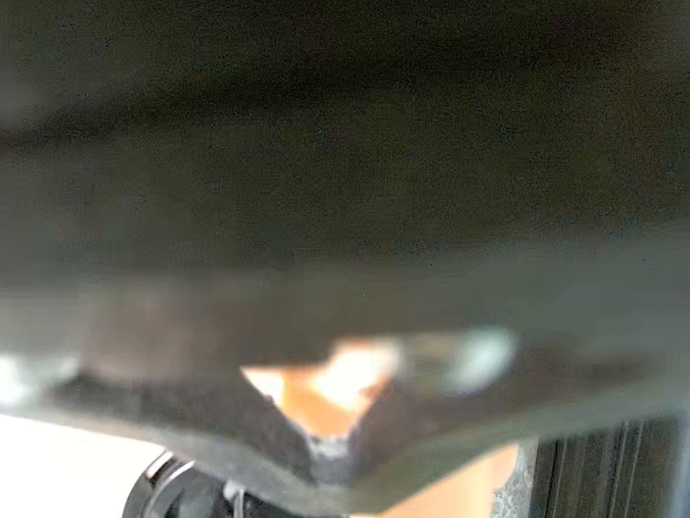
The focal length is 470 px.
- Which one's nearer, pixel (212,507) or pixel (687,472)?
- Pixel (212,507).
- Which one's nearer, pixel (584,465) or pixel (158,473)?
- Pixel (158,473).
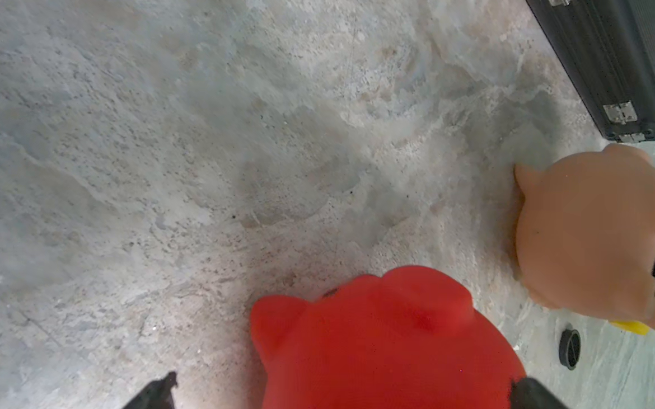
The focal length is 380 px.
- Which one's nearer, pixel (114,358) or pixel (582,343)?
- Pixel (114,358).
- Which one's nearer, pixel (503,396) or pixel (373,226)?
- Pixel (503,396).
